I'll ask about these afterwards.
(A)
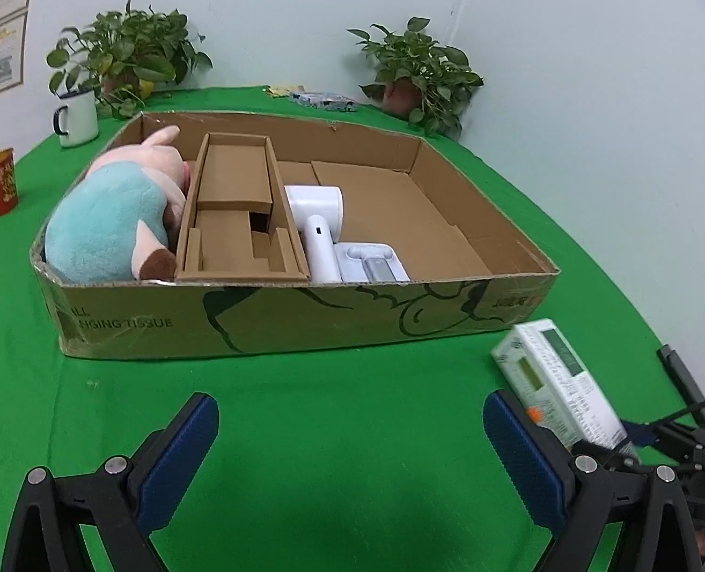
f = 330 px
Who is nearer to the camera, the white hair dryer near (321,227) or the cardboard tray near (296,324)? The cardboard tray sits closer.
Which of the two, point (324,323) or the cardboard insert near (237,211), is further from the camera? Looks like the cardboard insert near (237,211).
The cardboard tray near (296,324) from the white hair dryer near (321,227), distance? Best guess: 11.8cm.
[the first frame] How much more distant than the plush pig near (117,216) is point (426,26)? Looks like 88.5cm.
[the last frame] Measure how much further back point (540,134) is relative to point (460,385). Approximately 53.2cm.
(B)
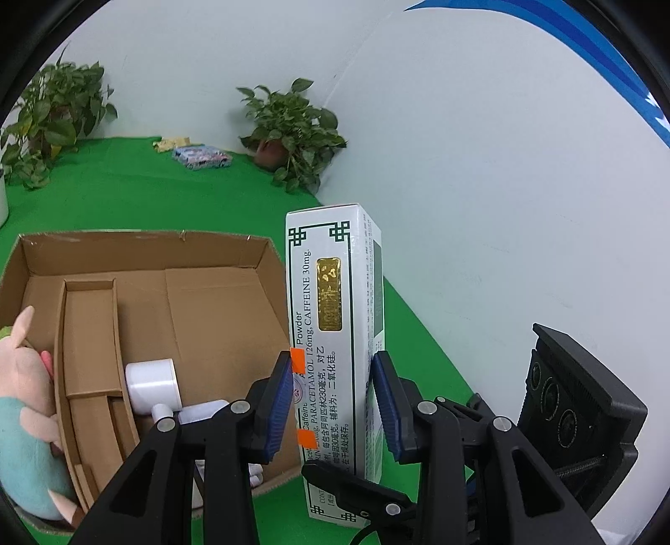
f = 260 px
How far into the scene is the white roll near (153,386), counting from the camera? Depth: 22.6cm.
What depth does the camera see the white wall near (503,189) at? 57.0cm.
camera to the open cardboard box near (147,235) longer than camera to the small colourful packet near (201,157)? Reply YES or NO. NO.
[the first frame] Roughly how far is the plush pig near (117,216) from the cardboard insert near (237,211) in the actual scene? Somewhere around 15.0cm.
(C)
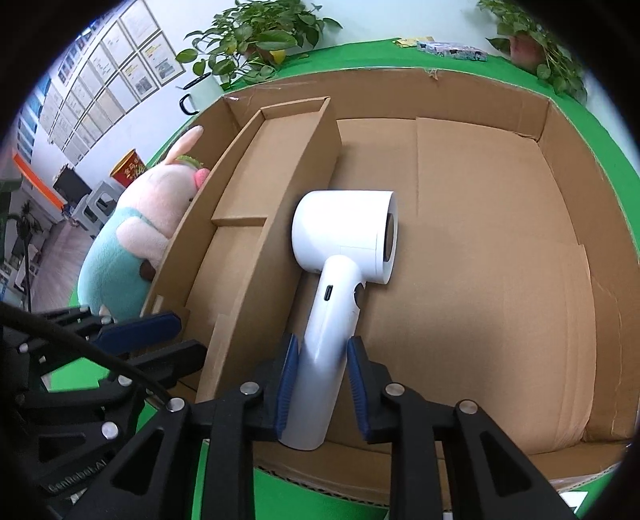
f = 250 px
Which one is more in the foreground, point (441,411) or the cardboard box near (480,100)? Point (441,411) is nearer.
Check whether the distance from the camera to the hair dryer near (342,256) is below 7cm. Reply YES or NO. NO.
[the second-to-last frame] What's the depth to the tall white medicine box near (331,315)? Roughly 10.5cm.
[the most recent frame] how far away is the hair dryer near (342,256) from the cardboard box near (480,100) It comes to 24.8cm.
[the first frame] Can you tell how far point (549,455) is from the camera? That's 6.5cm.
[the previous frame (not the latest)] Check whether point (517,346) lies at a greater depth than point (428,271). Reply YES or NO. NO.
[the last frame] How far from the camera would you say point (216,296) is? Its depth is about 14.5cm.
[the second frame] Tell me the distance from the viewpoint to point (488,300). It's about 63.2cm away.
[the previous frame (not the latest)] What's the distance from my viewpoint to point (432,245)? The camera is 75.4cm from point (432,245).
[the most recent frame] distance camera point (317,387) It's about 10.3cm away.
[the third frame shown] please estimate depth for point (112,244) The camera is 11.8cm from point (112,244).
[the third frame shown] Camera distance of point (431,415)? 6.5cm.
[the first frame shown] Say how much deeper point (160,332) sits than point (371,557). About 4.7cm.
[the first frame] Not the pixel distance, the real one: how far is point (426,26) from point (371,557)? 160.5cm
